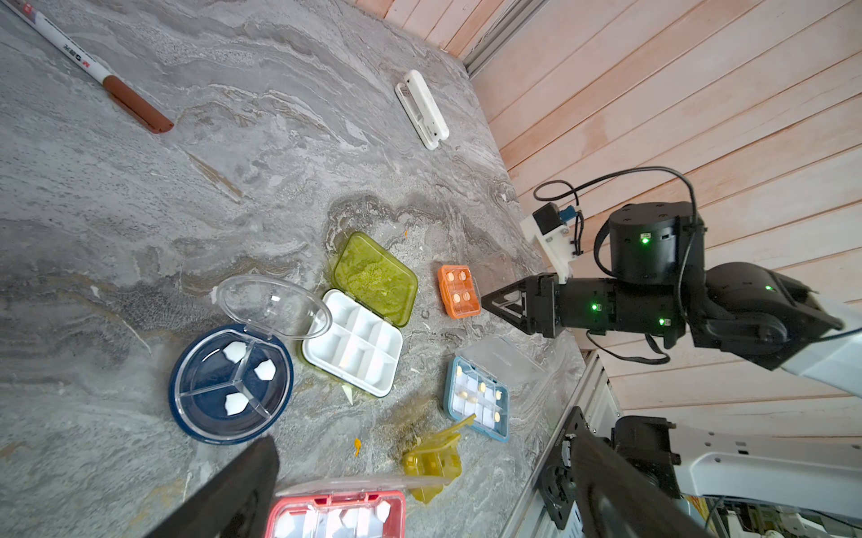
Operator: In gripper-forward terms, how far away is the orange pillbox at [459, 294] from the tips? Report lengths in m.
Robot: 0.293 meters
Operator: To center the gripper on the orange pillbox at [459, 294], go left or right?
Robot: Right
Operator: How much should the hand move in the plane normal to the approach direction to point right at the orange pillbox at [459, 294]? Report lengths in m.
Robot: Right by 0.049 meters, down by 0.119 meters
